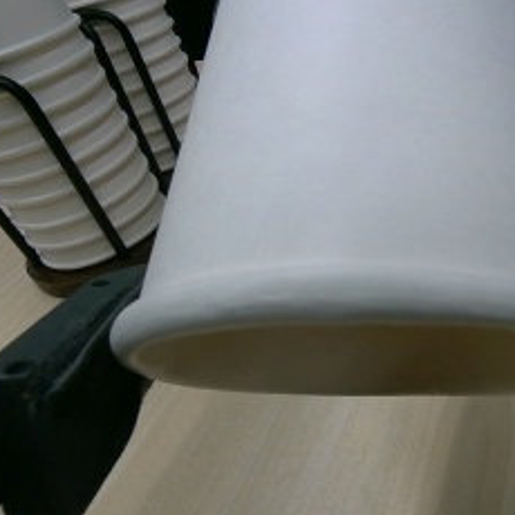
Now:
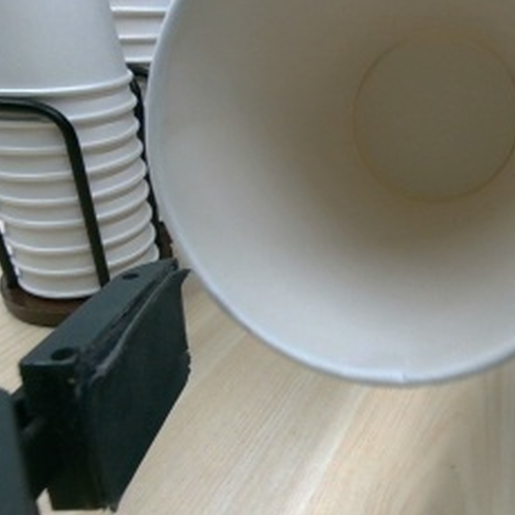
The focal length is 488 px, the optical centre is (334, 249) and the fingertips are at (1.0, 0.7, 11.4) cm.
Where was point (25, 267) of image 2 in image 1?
[39, 245]
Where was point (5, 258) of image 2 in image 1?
[20, 240]
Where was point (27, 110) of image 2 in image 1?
out of view
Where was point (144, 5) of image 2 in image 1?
out of view
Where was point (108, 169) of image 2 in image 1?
[83, 126]
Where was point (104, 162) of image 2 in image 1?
[76, 120]
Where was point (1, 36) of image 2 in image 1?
out of view
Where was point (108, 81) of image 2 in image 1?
[53, 31]
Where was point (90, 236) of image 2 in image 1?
[87, 201]
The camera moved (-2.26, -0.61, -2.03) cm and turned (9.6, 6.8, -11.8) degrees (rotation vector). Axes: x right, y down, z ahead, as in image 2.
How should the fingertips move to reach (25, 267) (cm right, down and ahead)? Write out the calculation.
In image 1: (39, 245)
Lens distortion: small
Without the rotation = (39, 245) rotated by (-9.6, -6.8, 11.8) degrees = (-48, 258)
Shift in x = -48 - 25 = -73 px
Pixels from centre = -48 - 334 = -382 px
Depth = (focal length * move right - pixels from centre * move ahead) / shift = (488 * (-2.26) - (-382) * (-2.03)) / (-73) = (-1102.88 - 775.46) / (-73) = -1878.34 / (-73) = 25.7 cm
Right of the camera: about -16.4 cm
Down from the camera: about 1.0 cm
Offset = (right, down, depth) - fingertips = (-16.4, 1.0, 25.7) - (1.0, 0.7, 11.4) = (-17.4, 0.3, 14.3) cm
Between the fingers? no
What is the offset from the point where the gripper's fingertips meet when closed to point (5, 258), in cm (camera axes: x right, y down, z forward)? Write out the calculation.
In image 1: (20, 240)
Lens distortion: small
Without the rotation = (20, 240) rotated by (-9.6, -6.8, 11.8) degrees = (-68, 248)
Shift in x = -68 - 5 = -73 px
Pixels from centre = -68 - 334 = -402 px
Depth = (focal length * move right - pixels from centre * move ahead) / shift = (488 * (-2.26) - (-402) * (-2.03)) / (-73) = (-1102.88 - 816.06) / (-73) = -1918.94 / (-73) = 26.3 cm
Right of the camera: about -17.9 cm
Down from the camera: about 0.5 cm
Offset = (right, down, depth) - fingertips = (-17.9, 0.5, 26.3) - (1.0, 0.7, 11.4) = (-18.9, -0.2, 14.9) cm
Between the fingers? no
